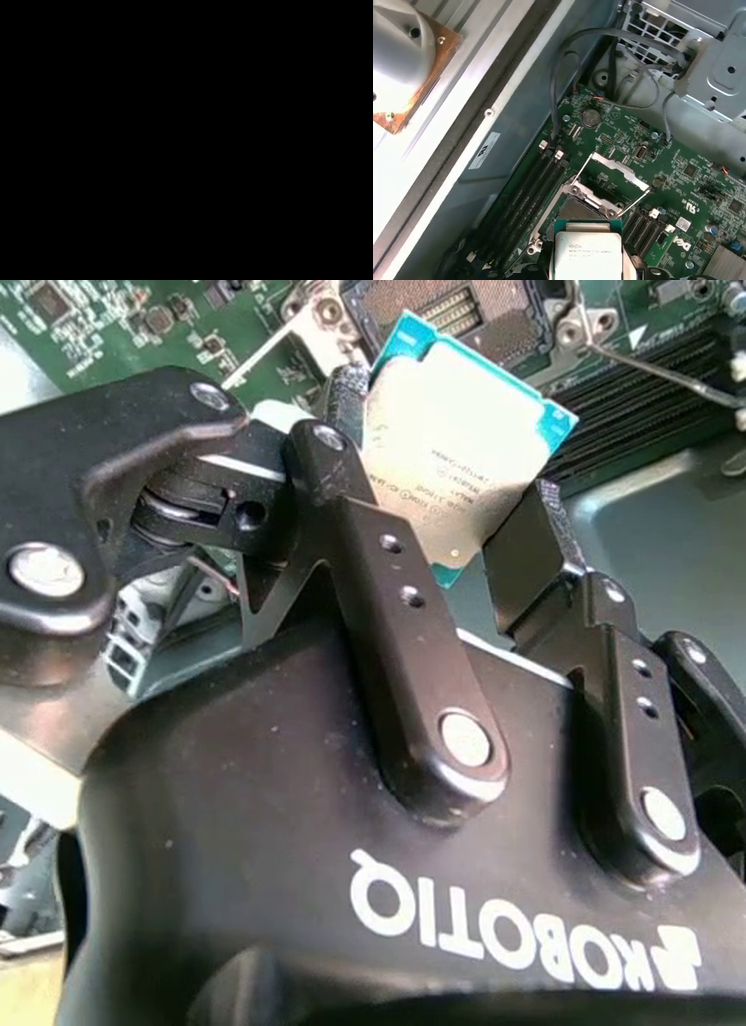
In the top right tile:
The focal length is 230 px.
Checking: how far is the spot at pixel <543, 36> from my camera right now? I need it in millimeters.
Somewhere near 122 mm.
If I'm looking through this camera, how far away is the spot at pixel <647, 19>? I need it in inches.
It's 8 in away.
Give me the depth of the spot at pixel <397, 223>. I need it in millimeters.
About 117 mm.
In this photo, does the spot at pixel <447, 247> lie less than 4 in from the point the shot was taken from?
No
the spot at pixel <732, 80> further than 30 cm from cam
No
